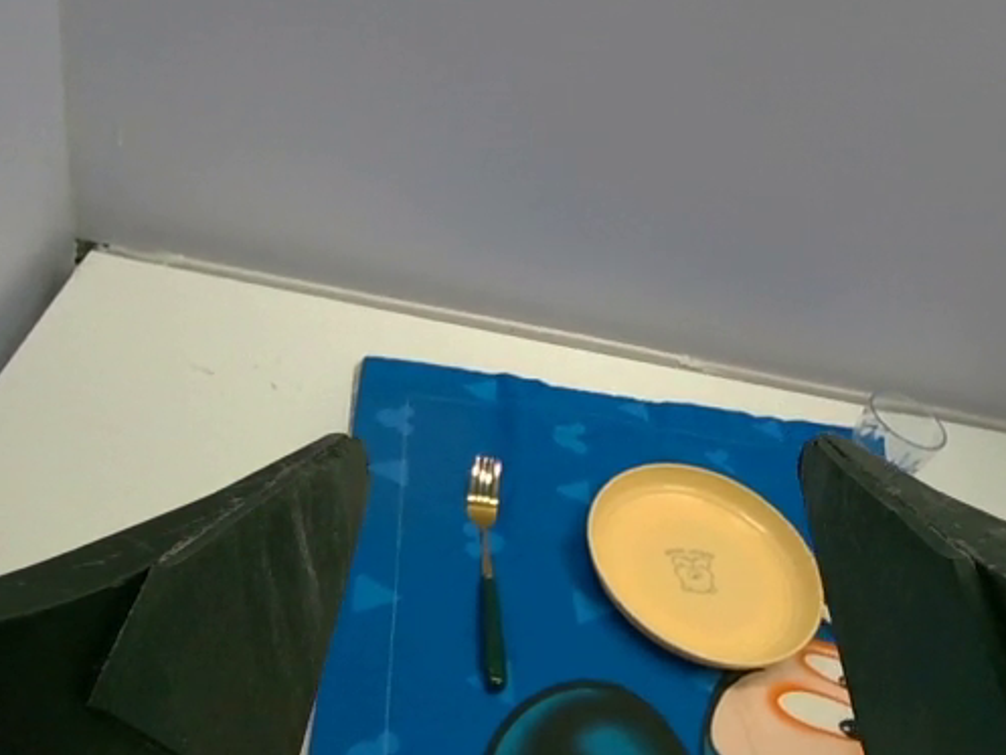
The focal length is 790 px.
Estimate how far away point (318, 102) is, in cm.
68.3
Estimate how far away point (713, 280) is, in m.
0.851
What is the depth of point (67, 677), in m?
0.068
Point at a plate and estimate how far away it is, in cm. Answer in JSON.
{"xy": [701, 563], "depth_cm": 64.7}
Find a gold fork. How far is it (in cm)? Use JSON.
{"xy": [484, 474], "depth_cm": 64.1}
